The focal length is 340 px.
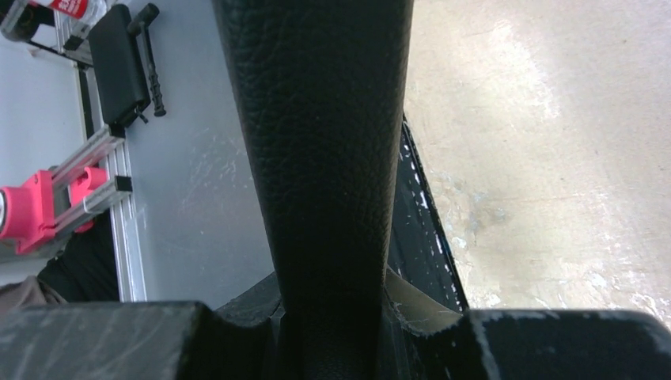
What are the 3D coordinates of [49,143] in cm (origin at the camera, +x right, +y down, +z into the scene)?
(-193.4, -33.7, 224.4)

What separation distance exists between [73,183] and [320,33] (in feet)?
2.958

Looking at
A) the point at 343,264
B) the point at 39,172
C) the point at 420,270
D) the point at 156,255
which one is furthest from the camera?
the point at 39,172

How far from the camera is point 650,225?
254 millimetres

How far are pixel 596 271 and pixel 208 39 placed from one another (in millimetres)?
573

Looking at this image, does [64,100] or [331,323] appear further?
[64,100]

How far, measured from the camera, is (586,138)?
278 mm

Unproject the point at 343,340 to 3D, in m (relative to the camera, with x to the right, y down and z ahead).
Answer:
(0.000, 0.039, 0.092)

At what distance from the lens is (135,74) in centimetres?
60.3

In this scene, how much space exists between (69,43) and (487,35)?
1.101m

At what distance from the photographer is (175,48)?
1.899 feet

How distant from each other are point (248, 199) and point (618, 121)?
0.403 meters

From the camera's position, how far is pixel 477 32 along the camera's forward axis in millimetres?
328

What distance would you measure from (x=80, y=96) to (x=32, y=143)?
0.526 metres

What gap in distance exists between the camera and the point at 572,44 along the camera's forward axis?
0.286 meters

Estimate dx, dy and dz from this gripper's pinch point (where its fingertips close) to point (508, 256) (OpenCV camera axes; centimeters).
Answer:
(14.9, 2.8, 15.5)

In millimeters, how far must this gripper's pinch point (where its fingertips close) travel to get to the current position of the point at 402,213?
215

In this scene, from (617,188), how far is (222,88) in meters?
0.486

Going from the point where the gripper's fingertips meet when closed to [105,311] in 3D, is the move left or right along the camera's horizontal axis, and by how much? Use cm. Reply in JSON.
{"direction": "left", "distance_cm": 2.1}

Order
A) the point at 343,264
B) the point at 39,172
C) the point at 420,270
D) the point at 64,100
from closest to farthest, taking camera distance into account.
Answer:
the point at 343,264, the point at 420,270, the point at 39,172, the point at 64,100

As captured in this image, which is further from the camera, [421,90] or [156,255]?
[156,255]

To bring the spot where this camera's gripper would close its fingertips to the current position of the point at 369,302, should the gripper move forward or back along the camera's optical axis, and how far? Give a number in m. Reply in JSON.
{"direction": "back", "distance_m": 0.061}

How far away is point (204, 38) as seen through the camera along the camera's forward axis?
1.767ft

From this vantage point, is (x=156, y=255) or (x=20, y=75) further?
(x=20, y=75)

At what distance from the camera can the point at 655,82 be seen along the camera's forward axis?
257mm

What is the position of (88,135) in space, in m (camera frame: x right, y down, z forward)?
(-1.833, -0.426, 2.455)

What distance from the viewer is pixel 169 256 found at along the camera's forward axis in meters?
0.552
